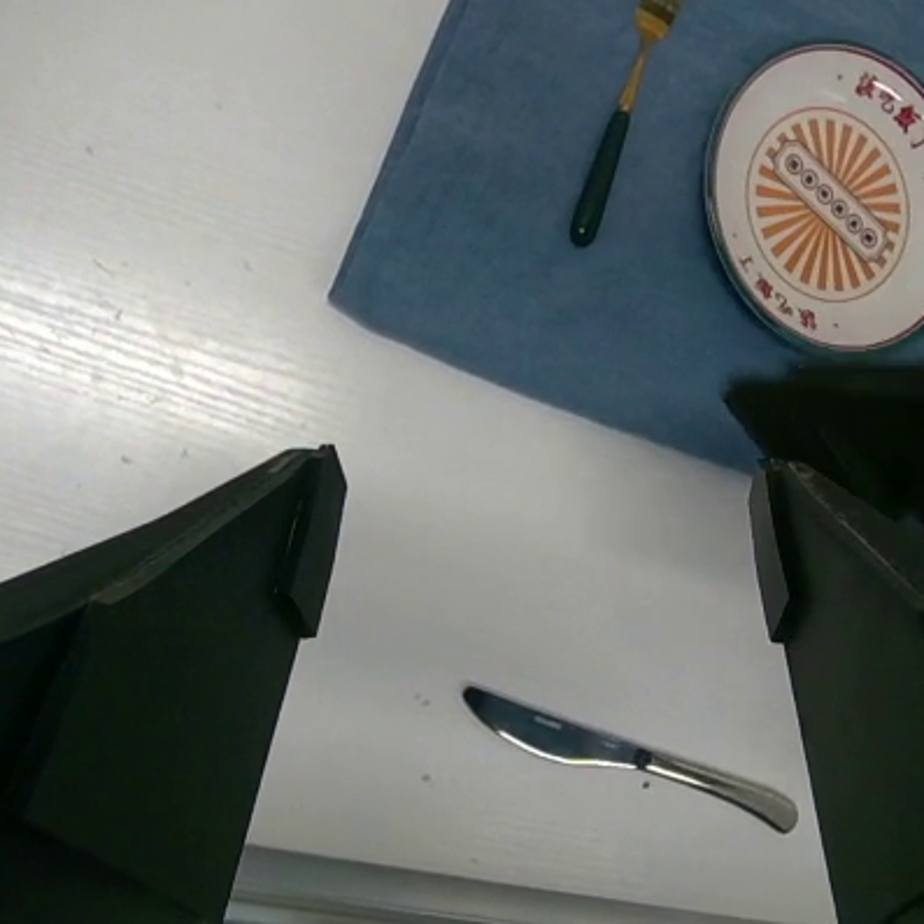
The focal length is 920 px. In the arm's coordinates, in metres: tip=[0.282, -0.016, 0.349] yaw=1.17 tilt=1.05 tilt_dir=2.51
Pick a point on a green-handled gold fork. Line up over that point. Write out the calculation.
Green-handled gold fork: at (624, 112)
Where the gripper would land: (318, 480)
Offset right in the picture ≈ 0.159 m
Offset up in the picture ≈ 0.213 m
Picture right, in the arm's axes = (cos(yaw), sin(yaw)) = (cos(1.17), sin(1.17)) = (0.390, 0.921)
Picture up, in the arm's axes = (-sin(yaw), cos(yaw)) = (-0.921, 0.390)
Move = offset right × picture right + offset up × picture up = 0.159 × (0.390, 0.921) + 0.213 × (-0.921, 0.390) = (-0.134, 0.230) m
New position = tip + move = (0.282, -0.016) + (-0.134, 0.230) = (0.148, 0.214) m
Length of the move = √((-0.134)² + 0.230²) = 0.266 m
Lined up to begin with (within 0.02 m)? 0.266 ≥ 0.02, so no
